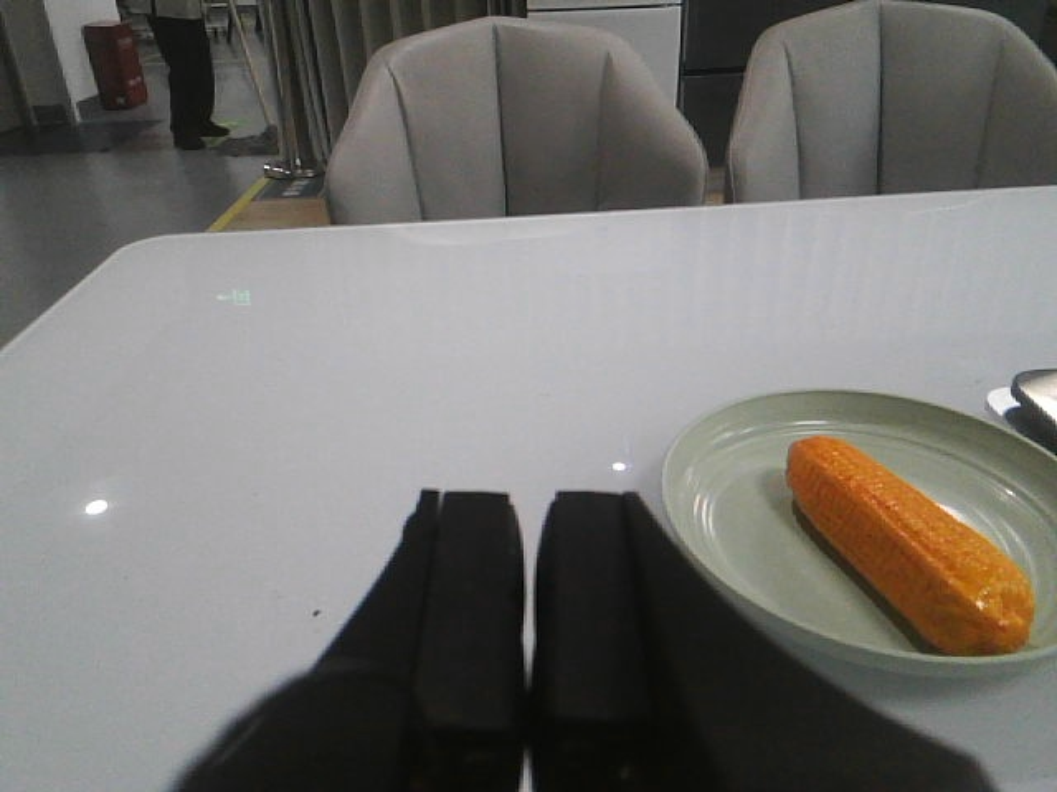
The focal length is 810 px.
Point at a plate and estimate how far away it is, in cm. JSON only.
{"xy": [729, 499], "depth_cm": 40.7}
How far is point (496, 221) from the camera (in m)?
0.854
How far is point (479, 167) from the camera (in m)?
1.124
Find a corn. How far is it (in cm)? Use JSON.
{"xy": [952, 584], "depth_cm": 30.7}
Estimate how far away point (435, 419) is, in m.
0.511
